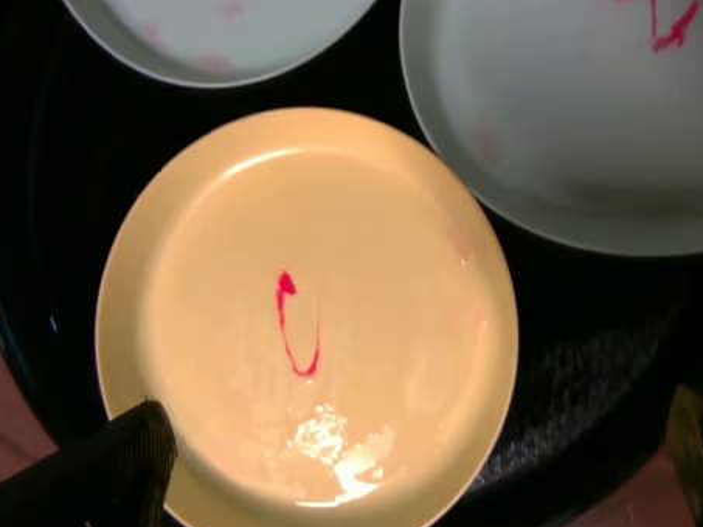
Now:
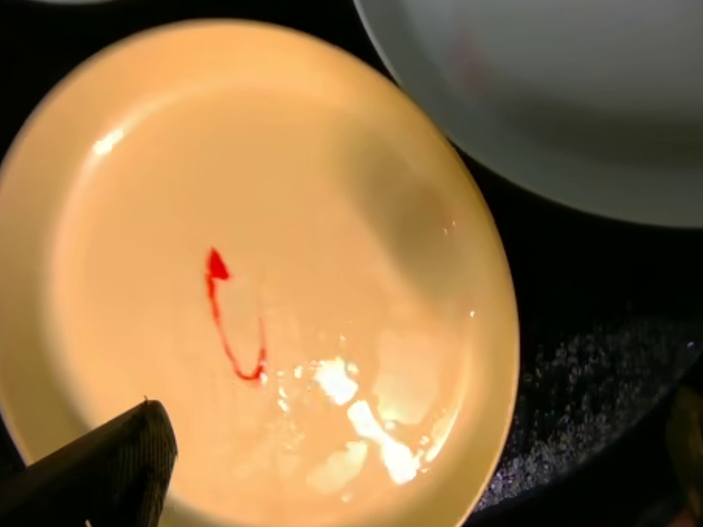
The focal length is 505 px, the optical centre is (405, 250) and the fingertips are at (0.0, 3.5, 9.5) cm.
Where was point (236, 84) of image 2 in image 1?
[318, 151]
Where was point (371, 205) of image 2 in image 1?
[412, 244]
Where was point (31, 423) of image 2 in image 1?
[118, 397]
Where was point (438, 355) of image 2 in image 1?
[455, 362]
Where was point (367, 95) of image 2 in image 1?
[416, 163]
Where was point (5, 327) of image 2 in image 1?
[110, 320]
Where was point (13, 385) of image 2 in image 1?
[109, 364]
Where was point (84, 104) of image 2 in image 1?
[204, 160]
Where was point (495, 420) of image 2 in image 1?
[494, 414]
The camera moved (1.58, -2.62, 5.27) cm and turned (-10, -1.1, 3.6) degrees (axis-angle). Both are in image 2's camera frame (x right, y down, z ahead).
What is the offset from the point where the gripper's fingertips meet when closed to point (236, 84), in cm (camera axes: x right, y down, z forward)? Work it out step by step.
Match in image 1: (318, 151)
Lens distortion: small
Corrected for the turn = (318, 151) rotated by (10, 1.1, -3.6) degrees = (315, 62)
Shift in x = 315 - 236 = 79 px
Pixels from centre = 315 - 405 = -90 px
Depth = (focal length × move right - pixels from centre × move ahead) / shift = (505 × 1.58 - (-90) × 5.27) / 79 = (797.9 - (-474.3)) / 79 = 1272.2 / 79 = 16.1 cm
Right of the camera = (x - centre x) × depth / focal length = (236 - 405) × 16.1 / 505 = -5.4 cm
Down from the camera = (y - centre y) × depth / focal length = (84 - 250) × 16.1 / 505 = -5.3 cm
From the fingertips = (right, down, depth) - fingertips = (-5.4, -5.3, 16.1) - (0.0, 3.5, 9.5) = (-5.4, -8.8, 6.6) cm
Would the fingertips close on that exact spot? no
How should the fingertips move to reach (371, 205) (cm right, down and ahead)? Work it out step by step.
Match in image 1: (412, 244)
Lens distortion: small
Corrected for the turn = (412, 244) rotated by (10, 1.1, -3.6) degrees = (419, 154)
Shift in y = 154 - 205 = -51 px
Pixels from centre = 154 - 250 = -96 px
Depth = (focal length × move down - pixels from centre × move ahead) / shift = (505 × (-2.62) - (-96) × 5.27) / (-51) = (-1323.1 - (-505.92)) / (-51) = -817.18 / (-51) = 16.0 cm
Right of the camera = (x - centre x) × depth / focal length = (371 - 405) × 16.0 / 505 = -1.1 cm
Down from the camera = (y - centre y) × depth / focal length = (205 - 250) × 16.0 / 505 = -1.4 cm
From the fingertips = (right, down, depth) - fingertips = (-1.1, -1.4, 16.0) - (0.0, 3.5, 9.5) = (-1.1, -4.9, 6.5) cm
Would the fingertips close on that exact spot? no
